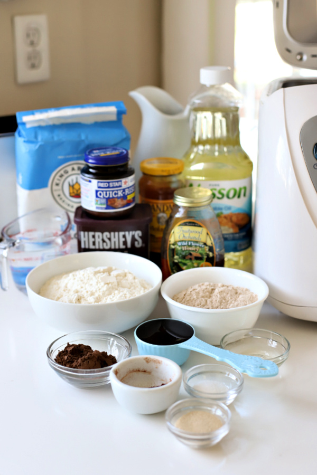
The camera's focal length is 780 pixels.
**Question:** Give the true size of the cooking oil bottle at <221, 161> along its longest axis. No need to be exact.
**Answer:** ~27 cm.

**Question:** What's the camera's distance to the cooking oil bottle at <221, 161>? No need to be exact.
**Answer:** ~105 cm.

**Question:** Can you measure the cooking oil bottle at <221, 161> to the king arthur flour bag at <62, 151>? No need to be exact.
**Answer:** ~22 cm.

